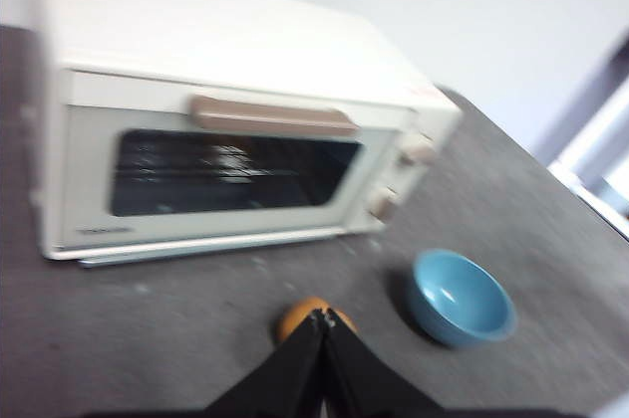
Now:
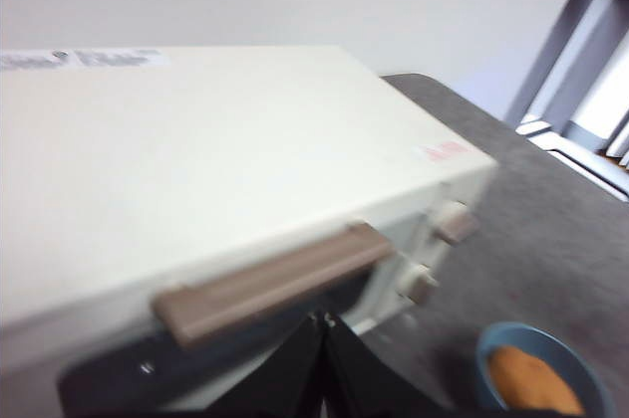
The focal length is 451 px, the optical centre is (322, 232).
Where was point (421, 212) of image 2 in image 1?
[391, 129]
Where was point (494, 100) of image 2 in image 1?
[518, 128]
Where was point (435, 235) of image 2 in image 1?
[402, 160]
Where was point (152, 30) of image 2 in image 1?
out of view
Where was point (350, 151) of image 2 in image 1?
[347, 68]
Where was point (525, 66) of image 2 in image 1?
[553, 103]
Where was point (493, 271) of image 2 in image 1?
[459, 235]
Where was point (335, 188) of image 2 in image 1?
[327, 82]
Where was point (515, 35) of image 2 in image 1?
[547, 70]
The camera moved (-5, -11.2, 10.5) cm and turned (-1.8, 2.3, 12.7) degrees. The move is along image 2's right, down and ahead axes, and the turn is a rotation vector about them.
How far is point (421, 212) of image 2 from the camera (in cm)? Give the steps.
Same point in image 1: (391, 129)
Lens distortion: small
Corrected for the turn = (391, 129) rotated by (1.8, -2.3, -12.7) degrees = (347, 104)
Parallax in y = 104 - 212 = -108 px
Pixels from centre = 104 - 232 = -128 px
Depth = (focal length * move down - pixels from centre * move ahead) / parallax = (451 * (-11.2) - (-128) * 10.5) / (-108) = (-5051.2 - (-1344)) / (-108) = -3707.2 / (-108) = 34.3 cm
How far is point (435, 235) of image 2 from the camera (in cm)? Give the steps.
Same point in image 1: (402, 160)
Lens distortion: small
Corrected for the turn = (402, 160) rotated by (1.8, -2.3, -12.7) degrees = (365, 132)
Parallax in y = 132 - 235 = -103 px
Pixels from centre = 132 - 232 = -100 px
Depth = (focal length * move down - pixels from centre * move ahead) / parallax = (451 * (-11.2) - (-100) * 10.5) / (-103) = (-5051.2 - (-1050)) / (-103) = -4001.2 / (-103) = 38.8 cm
